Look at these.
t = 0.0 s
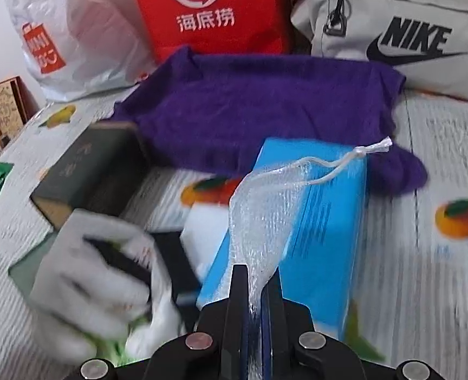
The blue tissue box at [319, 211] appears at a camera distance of 217 mm.
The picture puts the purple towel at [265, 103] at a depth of 424 mm.
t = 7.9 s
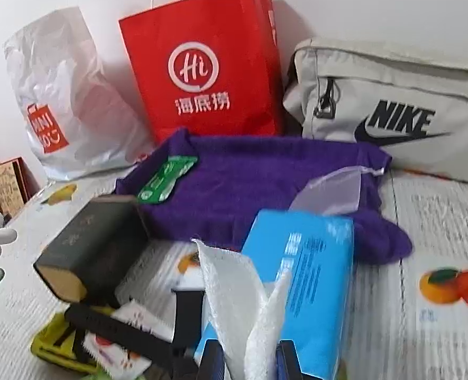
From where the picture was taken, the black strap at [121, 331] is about 231 mm away.
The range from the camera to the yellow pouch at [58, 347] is 246 mm.
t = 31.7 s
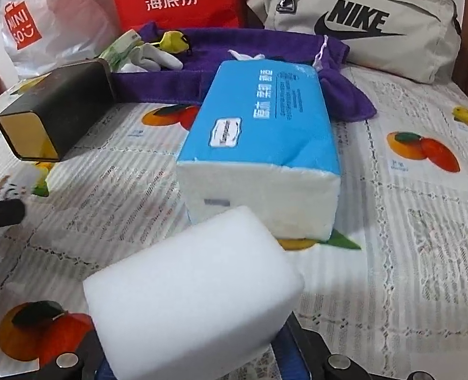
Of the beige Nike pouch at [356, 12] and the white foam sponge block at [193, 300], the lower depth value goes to the white foam sponge block.
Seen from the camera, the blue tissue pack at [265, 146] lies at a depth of 155 mm.
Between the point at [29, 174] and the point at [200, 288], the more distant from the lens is the point at [29, 174].
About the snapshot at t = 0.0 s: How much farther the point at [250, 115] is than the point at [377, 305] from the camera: 191 mm.
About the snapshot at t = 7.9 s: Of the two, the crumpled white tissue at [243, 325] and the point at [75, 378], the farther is the point at [75, 378].
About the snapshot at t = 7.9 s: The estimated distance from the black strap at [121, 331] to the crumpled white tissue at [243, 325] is 160 mm.
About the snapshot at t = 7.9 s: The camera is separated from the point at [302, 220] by 275 mm.
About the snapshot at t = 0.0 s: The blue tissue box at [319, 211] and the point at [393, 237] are 89 mm apart.
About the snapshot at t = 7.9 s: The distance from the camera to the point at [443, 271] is 265 mm.
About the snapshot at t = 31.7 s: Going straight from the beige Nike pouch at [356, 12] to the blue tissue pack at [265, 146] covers 370 mm.
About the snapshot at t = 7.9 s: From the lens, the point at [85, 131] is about 527 mm away.
